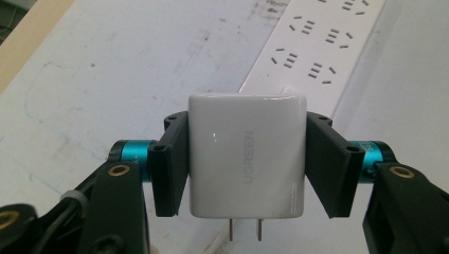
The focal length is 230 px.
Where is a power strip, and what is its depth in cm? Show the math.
Position in the image: (307, 58)
Edge pixels: (274, 28), (354, 65)
Apparent size = sqrt((354 - 274)^2 + (65 - 28)^2) = 88 px
Actual size: about 8.6 cm
Depth = focal length * actual size / apparent size = 230 * 8.6 / 88 = 22.5 cm
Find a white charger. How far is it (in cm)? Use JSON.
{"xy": [247, 128], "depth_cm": 9.1}
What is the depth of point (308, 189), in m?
0.218
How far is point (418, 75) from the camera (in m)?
0.232
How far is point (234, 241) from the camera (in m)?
0.214
